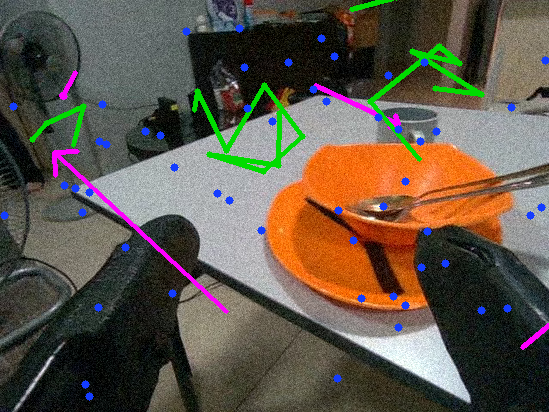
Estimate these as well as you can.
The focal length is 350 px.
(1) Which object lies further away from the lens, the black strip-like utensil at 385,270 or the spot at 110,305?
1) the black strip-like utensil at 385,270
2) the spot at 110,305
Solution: 1)
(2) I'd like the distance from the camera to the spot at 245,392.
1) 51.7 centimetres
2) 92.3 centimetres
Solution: 2)
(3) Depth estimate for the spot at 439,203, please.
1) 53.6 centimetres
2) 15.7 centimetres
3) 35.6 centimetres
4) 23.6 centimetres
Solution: 3)
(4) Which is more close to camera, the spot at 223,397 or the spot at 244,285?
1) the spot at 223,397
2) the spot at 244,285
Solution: 2)
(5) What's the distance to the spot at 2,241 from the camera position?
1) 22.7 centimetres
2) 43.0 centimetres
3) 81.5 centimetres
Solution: 3)
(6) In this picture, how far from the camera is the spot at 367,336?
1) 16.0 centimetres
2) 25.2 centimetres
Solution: 2)
